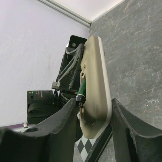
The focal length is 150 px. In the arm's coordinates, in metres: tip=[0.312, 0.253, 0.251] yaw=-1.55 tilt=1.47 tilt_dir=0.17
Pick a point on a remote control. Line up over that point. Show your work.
Remote control: at (97, 80)
Going straight down, the gripper lands at: (94, 101)
Gap right in the image ~ 0.012 m
Gap up in the image ~ 0.017 m
Image right, in the arm's axes = (cos(yaw), sin(yaw)) = (cos(-1.55), sin(-1.55)) = (0.021, -1.000)
Image up, in the arm's axes = (-sin(yaw), cos(yaw)) = (1.000, 0.021)
Move = gap right * image right + gap up * image up = 0.012 * (0.021, -1.000) + 0.017 * (1.000, 0.021) = (0.017, -0.012) m
Goal = tip + move = (0.312, 0.253) + (0.017, -0.012) = (0.329, 0.241) m
Length of the move = sqrt(0.017**2 + (-0.012)**2) = 0.021 m
Lined up before the move (within 0.02 m)? 0.021 >= 0.02, so no
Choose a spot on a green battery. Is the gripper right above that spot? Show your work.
Green battery: at (81, 88)
Going straight down, the gripper lands at: (94, 101)
Gap right in the image ~ -0.017 m
Gap up in the image ~ 0.019 m
Image right, in the arm's axes = (cos(yaw), sin(yaw)) = (cos(-1.55), sin(-1.55)) = (0.021, -1.000)
Image up, in the arm's axes = (-sin(yaw), cos(yaw)) = (1.000, 0.021)
Move = gap right * image right + gap up * image up = -0.017 * (0.021, -1.000) + 0.019 * (1.000, 0.021) = (0.019, 0.017) m
Goal = tip + move = (0.312, 0.253) + (0.019, 0.017) = (0.331, 0.270) m
Length of the move = sqrt(0.019**2 + 0.017**2) = 0.025 m
Lined up (within 0.02 m)? 0.025 >= 0.02, so no
